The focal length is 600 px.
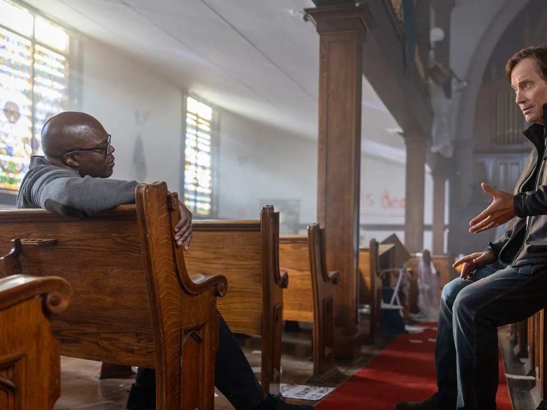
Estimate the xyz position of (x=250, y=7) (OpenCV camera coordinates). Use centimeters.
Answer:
(-22, -194, 592)

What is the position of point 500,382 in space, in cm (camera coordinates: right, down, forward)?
(114, 89, 298)

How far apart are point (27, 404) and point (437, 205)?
10.0 metres

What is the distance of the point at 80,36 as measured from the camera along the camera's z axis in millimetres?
8400

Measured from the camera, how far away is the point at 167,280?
5.14 ft

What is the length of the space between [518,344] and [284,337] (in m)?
1.61

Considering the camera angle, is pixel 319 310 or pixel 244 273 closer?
pixel 244 273

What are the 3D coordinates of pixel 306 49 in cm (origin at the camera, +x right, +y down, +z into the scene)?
(37, -175, 674)

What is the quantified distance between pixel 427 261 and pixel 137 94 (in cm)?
593

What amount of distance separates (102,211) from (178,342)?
1.32ft

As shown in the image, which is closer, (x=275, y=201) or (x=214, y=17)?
(x=214, y=17)

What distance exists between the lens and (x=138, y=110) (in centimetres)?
982

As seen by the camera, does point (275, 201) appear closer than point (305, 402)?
No

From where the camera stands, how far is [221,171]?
13619 millimetres

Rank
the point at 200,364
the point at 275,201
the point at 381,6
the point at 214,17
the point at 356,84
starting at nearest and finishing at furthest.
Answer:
the point at 200,364 → the point at 356,84 → the point at 381,6 → the point at 214,17 → the point at 275,201

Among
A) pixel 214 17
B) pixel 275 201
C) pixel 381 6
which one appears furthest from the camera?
pixel 275 201

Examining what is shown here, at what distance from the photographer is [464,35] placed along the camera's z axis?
417 inches

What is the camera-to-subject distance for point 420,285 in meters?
5.85

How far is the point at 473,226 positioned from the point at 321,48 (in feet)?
7.96

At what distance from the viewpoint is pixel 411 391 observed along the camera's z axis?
2723mm

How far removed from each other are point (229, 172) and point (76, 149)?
12026mm

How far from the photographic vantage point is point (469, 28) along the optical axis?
1059cm

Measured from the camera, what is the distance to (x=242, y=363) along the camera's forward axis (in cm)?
191
